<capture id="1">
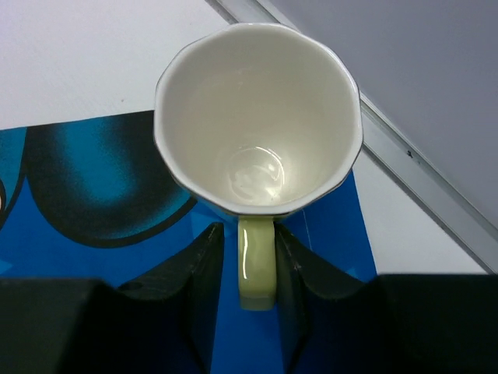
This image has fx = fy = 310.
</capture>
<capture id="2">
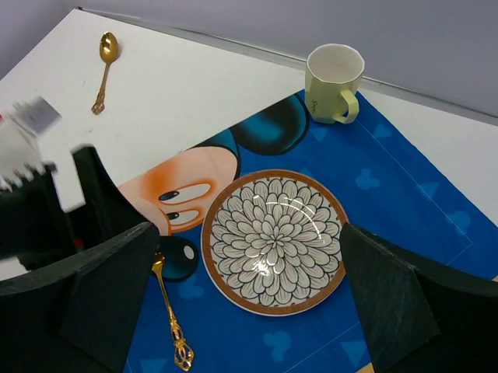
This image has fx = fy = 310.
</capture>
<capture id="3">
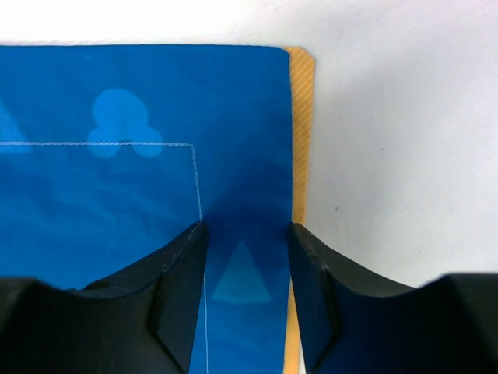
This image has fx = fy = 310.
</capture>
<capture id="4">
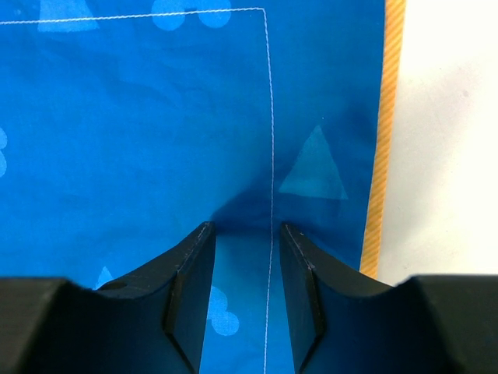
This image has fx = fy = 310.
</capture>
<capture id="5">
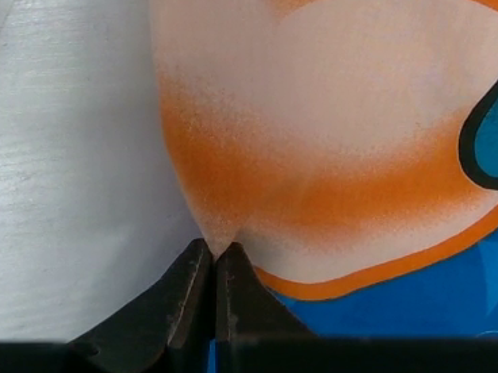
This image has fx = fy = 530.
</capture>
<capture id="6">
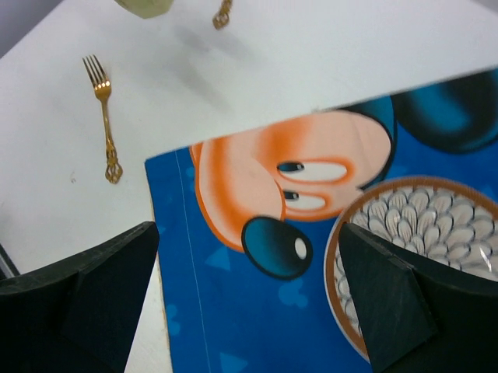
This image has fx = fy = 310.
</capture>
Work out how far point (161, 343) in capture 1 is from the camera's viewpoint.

5.7 cm from the camera.

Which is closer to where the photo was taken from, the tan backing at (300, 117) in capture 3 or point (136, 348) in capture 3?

That would be point (136, 348) in capture 3.

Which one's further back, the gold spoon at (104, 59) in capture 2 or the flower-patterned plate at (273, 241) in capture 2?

the gold spoon

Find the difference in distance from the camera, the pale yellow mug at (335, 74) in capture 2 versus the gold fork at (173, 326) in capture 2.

Approximately 6.2 cm.

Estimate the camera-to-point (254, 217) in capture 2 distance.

Around 46.1 cm.

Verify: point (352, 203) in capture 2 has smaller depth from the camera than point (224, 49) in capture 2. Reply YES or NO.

YES

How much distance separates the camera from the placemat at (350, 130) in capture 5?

I'd estimate 16.6 cm.

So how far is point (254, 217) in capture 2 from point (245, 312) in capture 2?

Around 13.3 cm.

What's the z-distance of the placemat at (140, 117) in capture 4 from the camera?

Estimated at 14.7 cm.

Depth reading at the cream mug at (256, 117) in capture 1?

I'd estimate 15.8 cm.

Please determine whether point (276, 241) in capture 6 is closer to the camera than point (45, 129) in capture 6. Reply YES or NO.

YES

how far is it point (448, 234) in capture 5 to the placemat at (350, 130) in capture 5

Close to 5.9 cm.

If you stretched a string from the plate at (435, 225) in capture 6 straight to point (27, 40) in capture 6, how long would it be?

They're about 68.8 cm apart.

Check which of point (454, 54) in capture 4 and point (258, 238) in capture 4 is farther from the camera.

Point (258, 238) in capture 4 is further away.

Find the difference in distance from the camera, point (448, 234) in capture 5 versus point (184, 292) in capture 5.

Roughly 9.1 cm.

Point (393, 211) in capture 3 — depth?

Maybe 15.2 cm.

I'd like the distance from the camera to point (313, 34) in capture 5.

Its depth is about 15.3 cm.

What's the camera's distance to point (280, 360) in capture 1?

Estimated at 19.7 cm.

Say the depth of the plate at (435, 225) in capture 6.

I'd say 33.8 cm.

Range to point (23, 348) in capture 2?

6.5 cm or so.

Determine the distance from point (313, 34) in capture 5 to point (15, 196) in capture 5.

10.0 cm or so.

